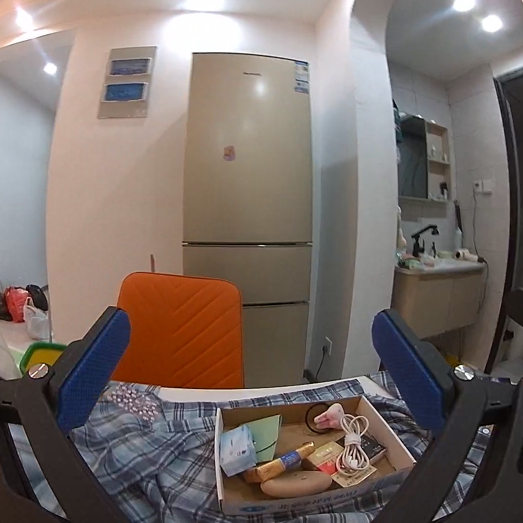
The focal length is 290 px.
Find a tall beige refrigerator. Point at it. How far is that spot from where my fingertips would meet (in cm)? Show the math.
Where the fingertips would meet: pixel (248, 301), depth ≈ 13.1 cm
Tall beige refrigerator: pixel (249, 169), depth ≈ 110.6 cm
Forward = object depth - fingertip depth = 110.6 - 13.1 = 97.5 cm
Right of the fingertips ≈ 0.0 cm
Down from the fingertips ≈ -25.2 cm
Total distance = sqrt(forward^2 + right^2 + down^2) = sqrt(97.5^2 + 0.0^2 + (-25.2)^2) = 100.7 cm
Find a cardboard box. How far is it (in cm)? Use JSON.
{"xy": [291, 433], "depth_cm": 35.6}
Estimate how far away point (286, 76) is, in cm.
112.2
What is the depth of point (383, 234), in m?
1.281
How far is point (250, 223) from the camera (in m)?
1.111
